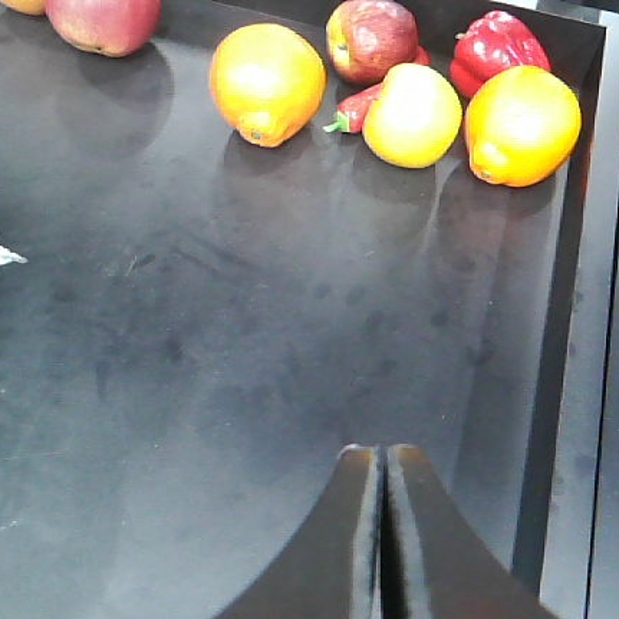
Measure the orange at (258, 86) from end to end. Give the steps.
Physical span ≈ 8.9 cm
Opposite edges: (226, 119), (305, 40)
Apparent span = sqrt((305 - 226)^2 + (119 - 40)^2) = 112 px
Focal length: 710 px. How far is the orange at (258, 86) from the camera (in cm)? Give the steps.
Distance from the camera = focal length * physical span / apparent span = 710 * 8.9 / 112 = 56.4 cm
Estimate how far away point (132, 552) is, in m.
0.421
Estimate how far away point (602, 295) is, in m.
0.478
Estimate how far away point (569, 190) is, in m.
0.594
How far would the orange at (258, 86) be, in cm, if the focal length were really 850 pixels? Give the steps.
Distance from the camera = focal length * physical span / apparent span = 850 * 8.9 / 112 = 67.5 cm
